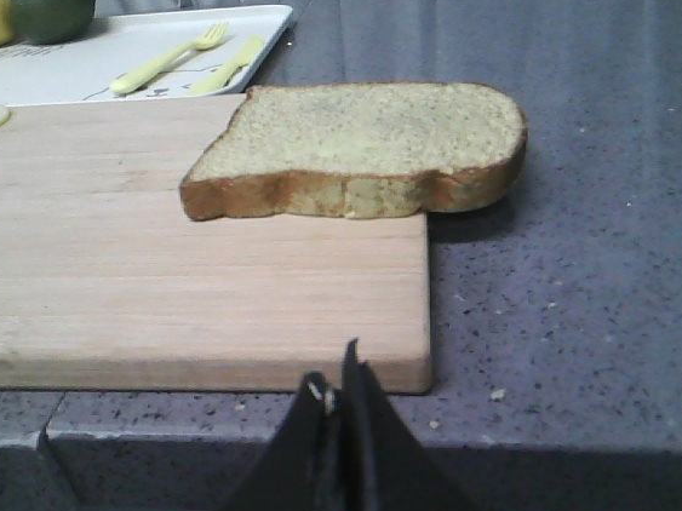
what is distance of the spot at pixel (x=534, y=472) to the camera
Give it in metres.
Approximately 0.171 metres
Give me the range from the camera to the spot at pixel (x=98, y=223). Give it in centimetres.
Approximately 26.2 centimetres
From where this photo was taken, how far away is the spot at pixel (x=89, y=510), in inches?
Approximately 7.9 inches
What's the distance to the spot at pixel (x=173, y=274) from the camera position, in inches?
Approximately 8.9 inches
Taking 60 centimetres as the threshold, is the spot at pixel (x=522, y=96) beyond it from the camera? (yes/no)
No
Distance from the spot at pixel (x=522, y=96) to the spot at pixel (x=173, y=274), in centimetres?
Approximately 26.1 centimetres
